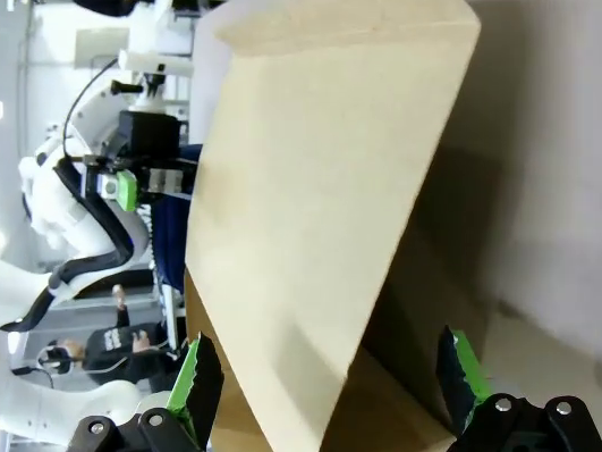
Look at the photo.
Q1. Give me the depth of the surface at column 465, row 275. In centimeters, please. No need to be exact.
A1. The surface at column 465, row 275 sits about 17 centimeters away.

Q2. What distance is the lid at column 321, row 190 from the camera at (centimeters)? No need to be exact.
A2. The camera is 16 centimeters from the lid at column 321, row 190.

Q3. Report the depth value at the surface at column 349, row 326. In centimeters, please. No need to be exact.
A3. Approximately 13 centimeters.

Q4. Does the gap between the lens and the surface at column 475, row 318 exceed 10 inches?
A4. no

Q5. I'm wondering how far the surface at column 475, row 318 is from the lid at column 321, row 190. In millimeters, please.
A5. My estimate is 90 millimeters.

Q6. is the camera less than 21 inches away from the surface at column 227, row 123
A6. yes

